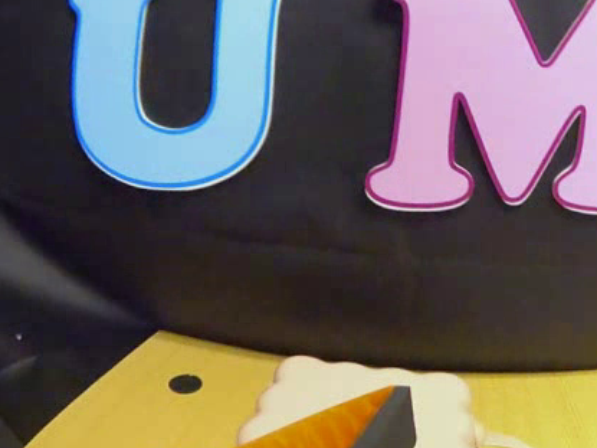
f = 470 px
- point (220, 424) or point (251, 375) nearer to camera
- point (220, 424)
- what is distance of point (281, 212) to the camera
Answer in cm.
- 57.5 centimetres
- Find the depth of point (181, 369). Answer in cm.
- 70.8 centimetres
- Determine the distance from point (251, 375) to point (545, 187). Answer in cm.
- 53.3 centimetres
- Let me know the depth of point (475, 108). Answer in cm.
- 46.0 centimetres
- Give the depth of point (348, 77) relative to the camera. Answer in cm.
- 49.2 centimetres
- How far are point (220, 424) and point (475, 108) from each other? Answer in cm.
- 55.4 centimetres
